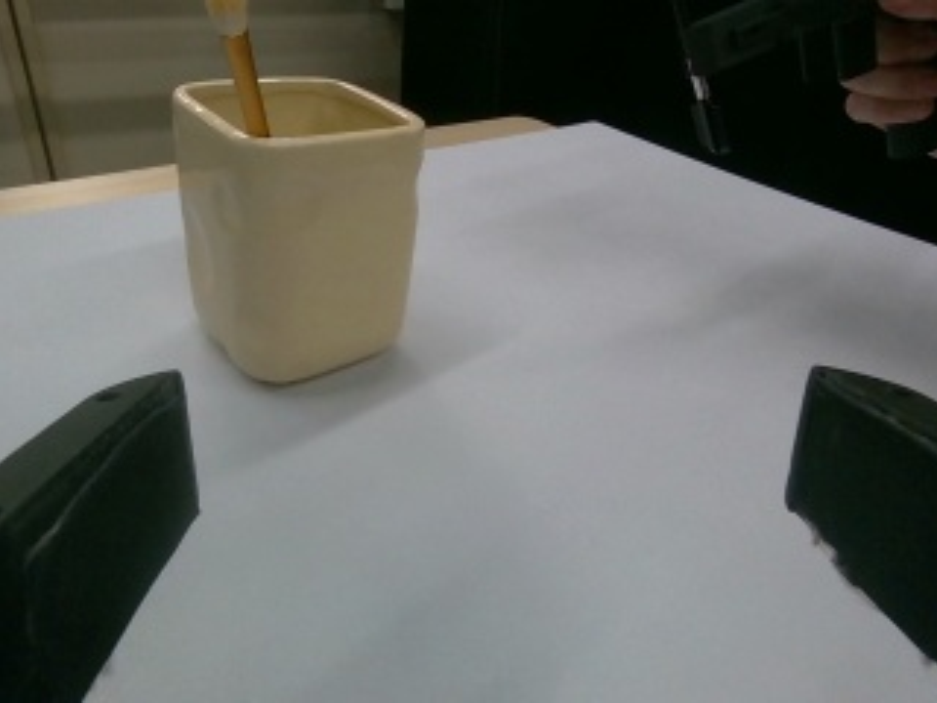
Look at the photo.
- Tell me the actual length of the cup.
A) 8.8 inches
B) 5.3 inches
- B
